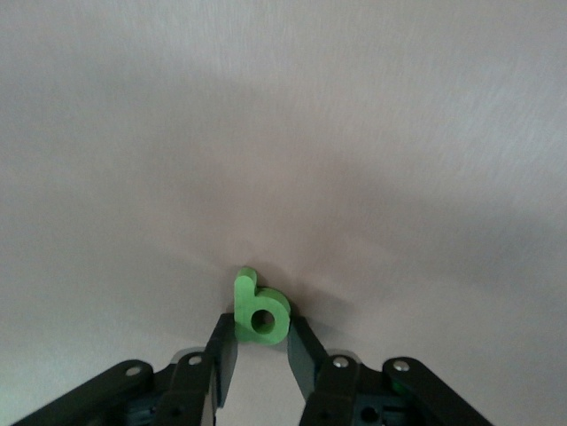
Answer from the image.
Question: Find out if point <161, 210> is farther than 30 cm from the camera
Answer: no

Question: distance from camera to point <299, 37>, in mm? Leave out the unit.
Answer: 121

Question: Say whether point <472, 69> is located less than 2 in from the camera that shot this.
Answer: no

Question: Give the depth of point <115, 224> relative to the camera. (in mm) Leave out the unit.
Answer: 148

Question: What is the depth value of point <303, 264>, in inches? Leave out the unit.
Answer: 5.6

